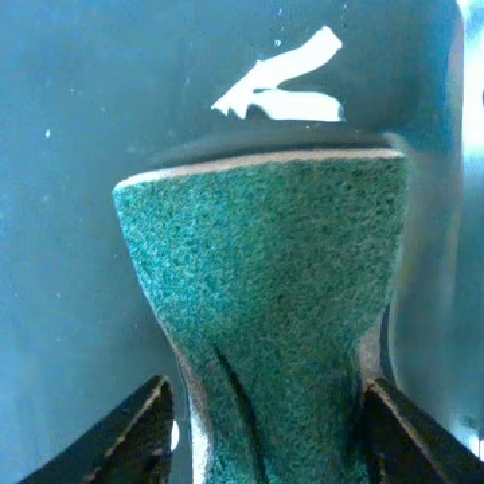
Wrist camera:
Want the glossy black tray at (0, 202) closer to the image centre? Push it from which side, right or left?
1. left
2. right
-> 1
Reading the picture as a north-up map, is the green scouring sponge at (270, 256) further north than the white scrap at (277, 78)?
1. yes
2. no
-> 2
